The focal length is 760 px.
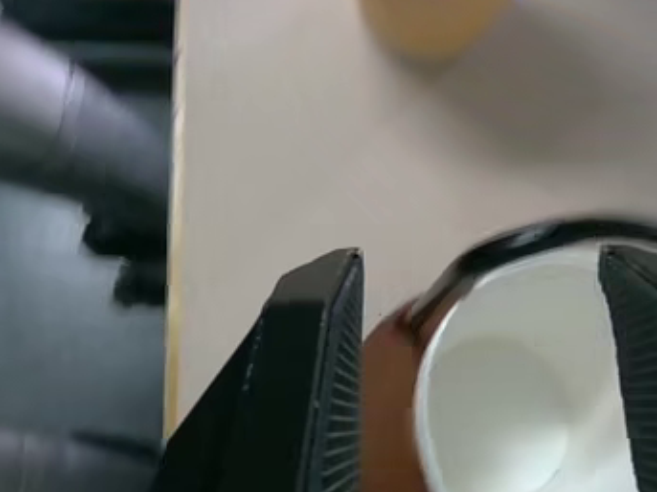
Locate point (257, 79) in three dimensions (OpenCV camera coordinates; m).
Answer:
(-0.028, -0.066, 0.298)

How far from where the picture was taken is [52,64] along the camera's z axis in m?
0.456

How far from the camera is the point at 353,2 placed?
30.6 centimetres

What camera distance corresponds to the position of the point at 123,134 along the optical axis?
1.671ft

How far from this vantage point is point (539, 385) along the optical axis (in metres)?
0.265

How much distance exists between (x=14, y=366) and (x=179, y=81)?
78.7 cm

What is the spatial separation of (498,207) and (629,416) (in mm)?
203

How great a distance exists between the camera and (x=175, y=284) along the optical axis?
0.280 m

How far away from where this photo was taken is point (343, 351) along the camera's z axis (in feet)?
0.270

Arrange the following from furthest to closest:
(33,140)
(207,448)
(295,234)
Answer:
1. (33,140)
2. (295,234)
3. (207,448)

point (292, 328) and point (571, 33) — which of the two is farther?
point (571, 33)

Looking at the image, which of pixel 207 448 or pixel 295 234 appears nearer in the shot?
pixel 207 448

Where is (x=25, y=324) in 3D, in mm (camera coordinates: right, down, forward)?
(-377, 97, 994)

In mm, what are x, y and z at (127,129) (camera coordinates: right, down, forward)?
(-133, -78, 514)

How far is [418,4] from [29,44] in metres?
0.276

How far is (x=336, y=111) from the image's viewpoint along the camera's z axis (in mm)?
296

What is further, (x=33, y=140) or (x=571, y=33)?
(x=33, y=140)

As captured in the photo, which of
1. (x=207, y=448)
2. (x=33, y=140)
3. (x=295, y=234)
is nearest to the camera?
(x=207, y=448)

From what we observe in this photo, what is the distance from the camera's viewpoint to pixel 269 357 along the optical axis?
2.90 inches

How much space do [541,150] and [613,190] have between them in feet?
0.108

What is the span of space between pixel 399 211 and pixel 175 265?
0.085 meters

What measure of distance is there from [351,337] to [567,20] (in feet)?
0.856

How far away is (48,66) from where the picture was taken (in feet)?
1.481
